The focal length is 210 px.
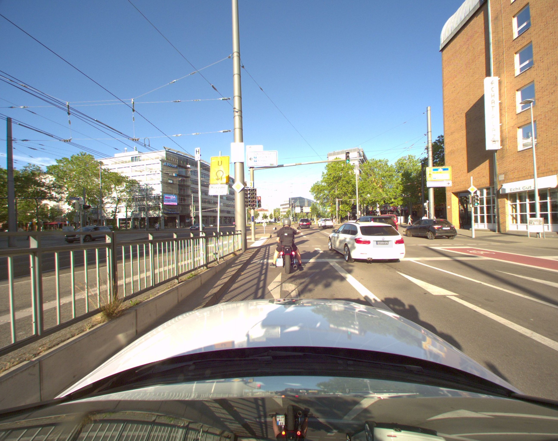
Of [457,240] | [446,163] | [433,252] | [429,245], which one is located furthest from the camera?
[446,163]

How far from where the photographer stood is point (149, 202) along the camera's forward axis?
66.8 metres

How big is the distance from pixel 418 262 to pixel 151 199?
76.5m

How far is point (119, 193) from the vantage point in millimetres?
54470

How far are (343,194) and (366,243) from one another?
60545mm

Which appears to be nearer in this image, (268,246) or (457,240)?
(268,246)

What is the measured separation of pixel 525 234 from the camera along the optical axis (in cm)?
1451

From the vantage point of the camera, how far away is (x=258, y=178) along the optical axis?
15279 mm

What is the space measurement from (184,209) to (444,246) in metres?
77.2

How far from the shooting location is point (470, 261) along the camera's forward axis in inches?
290

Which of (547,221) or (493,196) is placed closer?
(547,221)

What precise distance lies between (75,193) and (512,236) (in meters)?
73.1

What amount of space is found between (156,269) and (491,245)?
15.6 meters

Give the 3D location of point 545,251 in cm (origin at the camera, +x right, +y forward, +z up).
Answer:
(1131, 900, -139)

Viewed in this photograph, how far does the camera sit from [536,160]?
14431 mm

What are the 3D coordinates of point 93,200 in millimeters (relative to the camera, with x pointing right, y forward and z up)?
(-48394, 53320, 4795)

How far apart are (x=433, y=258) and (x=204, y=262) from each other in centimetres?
812

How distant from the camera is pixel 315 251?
984cm

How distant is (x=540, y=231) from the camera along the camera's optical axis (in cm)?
1312

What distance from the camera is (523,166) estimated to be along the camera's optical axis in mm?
15247

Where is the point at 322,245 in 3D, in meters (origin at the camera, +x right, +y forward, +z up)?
(2.36, 12.35, -1.52)

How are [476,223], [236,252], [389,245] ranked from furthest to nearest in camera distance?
[476,223] → [236,252] → [389,245]

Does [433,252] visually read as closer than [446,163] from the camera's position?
Yes
